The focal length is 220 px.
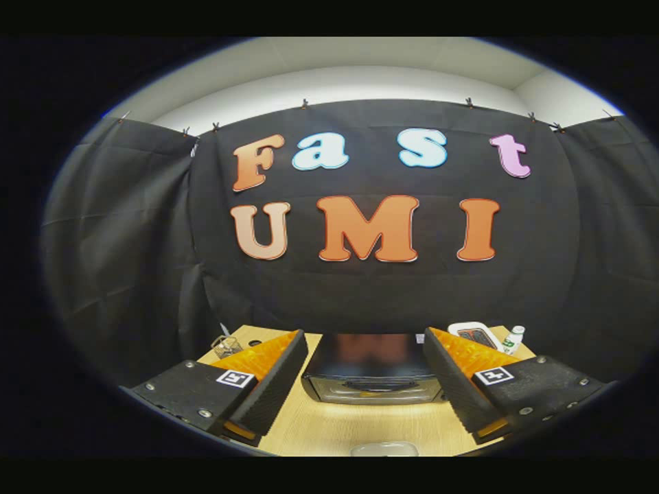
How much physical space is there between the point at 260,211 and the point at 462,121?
3.319ft

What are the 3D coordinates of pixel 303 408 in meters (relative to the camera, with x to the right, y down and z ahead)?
(-0.095, 0.497, 0.453)

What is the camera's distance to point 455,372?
3.15 inches

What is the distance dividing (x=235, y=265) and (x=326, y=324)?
1.900 feet

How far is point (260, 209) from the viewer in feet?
3.266

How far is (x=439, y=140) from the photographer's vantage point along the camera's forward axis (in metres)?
0.731

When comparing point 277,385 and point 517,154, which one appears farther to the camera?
point 517,154

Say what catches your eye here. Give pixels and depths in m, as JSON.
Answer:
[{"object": "toaster oven", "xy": [370, 377], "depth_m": 0.400}]

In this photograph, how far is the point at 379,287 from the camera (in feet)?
2.922

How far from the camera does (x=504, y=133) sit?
62.3cm

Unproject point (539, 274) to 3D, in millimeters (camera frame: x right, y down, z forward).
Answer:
(912, 132, 656)

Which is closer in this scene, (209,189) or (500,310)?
(500,310)

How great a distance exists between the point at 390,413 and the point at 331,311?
23.63 inches

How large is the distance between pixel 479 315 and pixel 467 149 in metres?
0.824

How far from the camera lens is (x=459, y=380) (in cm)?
7.3

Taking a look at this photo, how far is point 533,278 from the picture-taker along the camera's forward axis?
2.196ft

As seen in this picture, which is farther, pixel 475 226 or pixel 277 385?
pixel 475 226

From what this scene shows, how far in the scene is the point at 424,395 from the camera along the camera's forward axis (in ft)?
1.315
